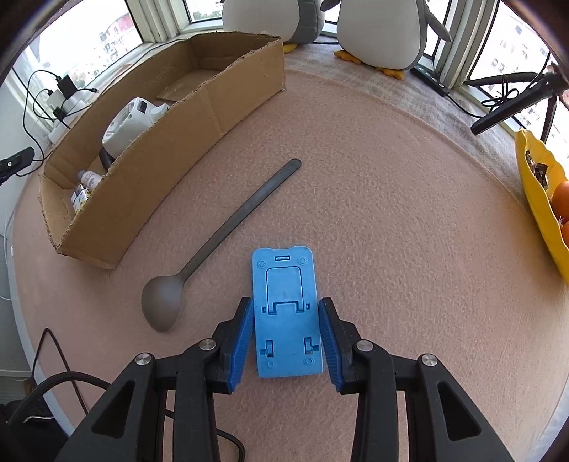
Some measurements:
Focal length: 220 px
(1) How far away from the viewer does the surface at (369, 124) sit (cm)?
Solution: 17.1 cm
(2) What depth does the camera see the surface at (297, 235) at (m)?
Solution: 0.142 m
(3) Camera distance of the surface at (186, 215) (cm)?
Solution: 15.1 cm
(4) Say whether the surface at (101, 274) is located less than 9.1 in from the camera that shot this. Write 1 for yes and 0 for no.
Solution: 1
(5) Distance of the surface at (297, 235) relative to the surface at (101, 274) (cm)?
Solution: 17.2 cm
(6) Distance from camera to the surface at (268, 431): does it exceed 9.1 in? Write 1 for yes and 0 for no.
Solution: 0
